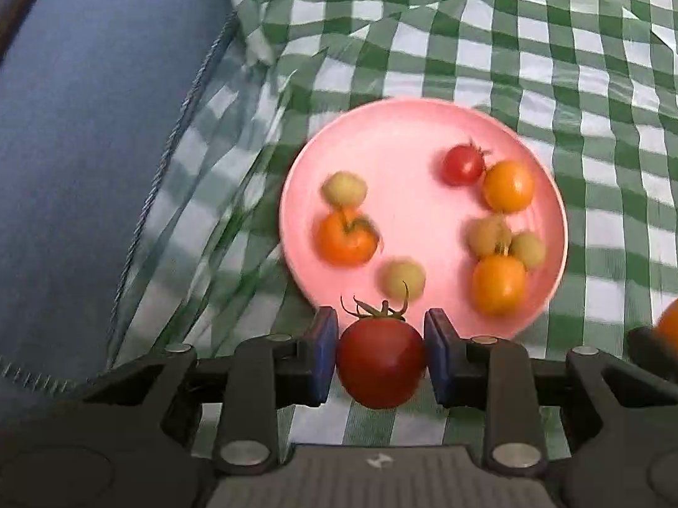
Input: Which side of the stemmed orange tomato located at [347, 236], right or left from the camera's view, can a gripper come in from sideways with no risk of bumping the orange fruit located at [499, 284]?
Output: left
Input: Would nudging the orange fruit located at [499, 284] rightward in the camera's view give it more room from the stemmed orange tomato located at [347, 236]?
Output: yes
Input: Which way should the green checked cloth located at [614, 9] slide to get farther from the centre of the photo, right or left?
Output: right
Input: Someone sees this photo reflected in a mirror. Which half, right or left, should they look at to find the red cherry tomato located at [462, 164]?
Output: left
